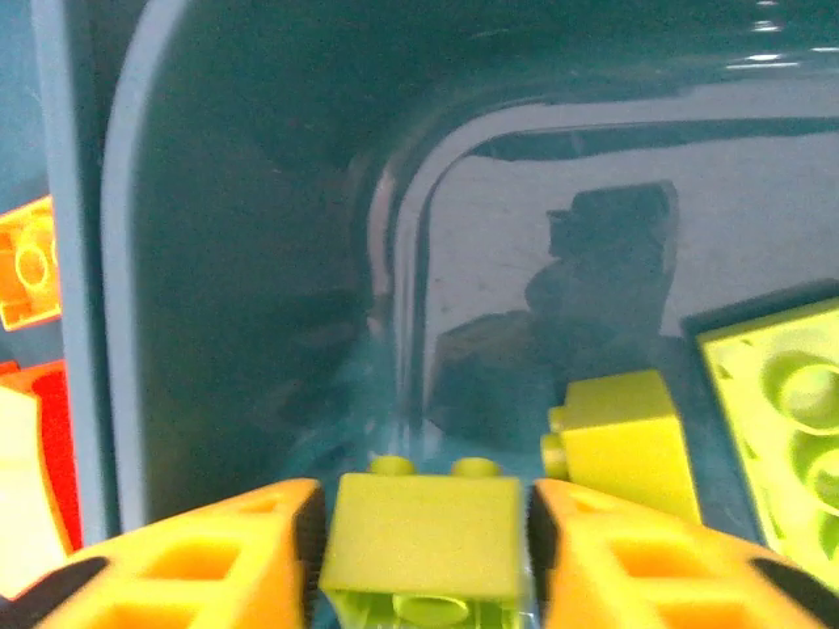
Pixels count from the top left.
> Determine how far the end effector tips are from the glossy lime brick at <420, 544>.
The glossy lime brick at <420, 544> is 0.012 m away.
